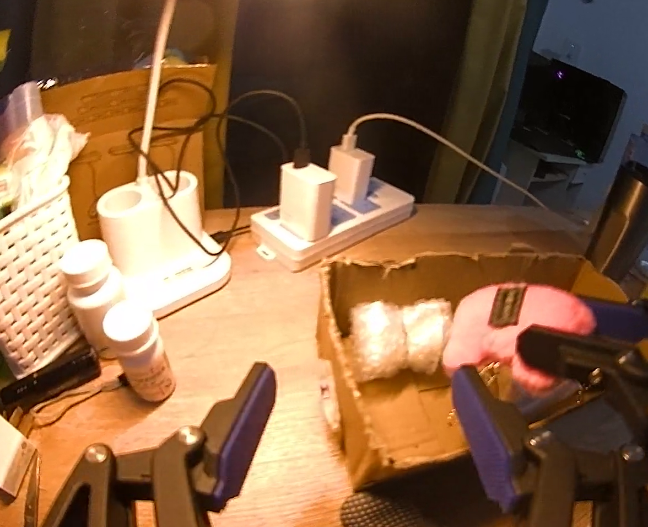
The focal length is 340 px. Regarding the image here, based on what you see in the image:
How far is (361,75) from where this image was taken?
764 millimetres

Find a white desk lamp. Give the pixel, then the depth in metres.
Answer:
[165, 238], 0.255 metres

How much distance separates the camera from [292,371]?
219 millimetres

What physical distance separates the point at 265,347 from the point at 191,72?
0.737ft

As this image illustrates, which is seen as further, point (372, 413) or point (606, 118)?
point (606, 118)

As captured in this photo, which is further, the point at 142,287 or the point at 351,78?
the point at 351,78

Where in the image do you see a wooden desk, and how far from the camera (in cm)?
(253, 326), 24.7 cm

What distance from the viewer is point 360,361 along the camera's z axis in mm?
199

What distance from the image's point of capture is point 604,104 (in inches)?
43.33

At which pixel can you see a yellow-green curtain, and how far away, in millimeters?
[496, 56], 685 millimeters

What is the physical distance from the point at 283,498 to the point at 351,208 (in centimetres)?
27.9

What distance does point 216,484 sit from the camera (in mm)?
65

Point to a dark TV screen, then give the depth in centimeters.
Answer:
(565, 111), 128.2 centimeters

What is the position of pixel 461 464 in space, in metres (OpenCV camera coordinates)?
(0.082, 0.123, 0.168)

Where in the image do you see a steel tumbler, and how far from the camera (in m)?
(625,222), 0.297 m

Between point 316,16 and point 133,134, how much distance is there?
61.2 cm

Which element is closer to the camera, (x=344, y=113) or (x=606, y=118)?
(x=344, y=113)

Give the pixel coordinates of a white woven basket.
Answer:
(14, 271)

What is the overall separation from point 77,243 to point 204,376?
0.128m

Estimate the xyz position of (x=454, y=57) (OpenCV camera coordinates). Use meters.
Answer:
(0.347, -0.593, 0.775)

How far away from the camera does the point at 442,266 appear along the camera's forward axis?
0.224 metres

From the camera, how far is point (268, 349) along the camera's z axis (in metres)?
0.232

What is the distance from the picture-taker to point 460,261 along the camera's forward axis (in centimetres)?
22.4
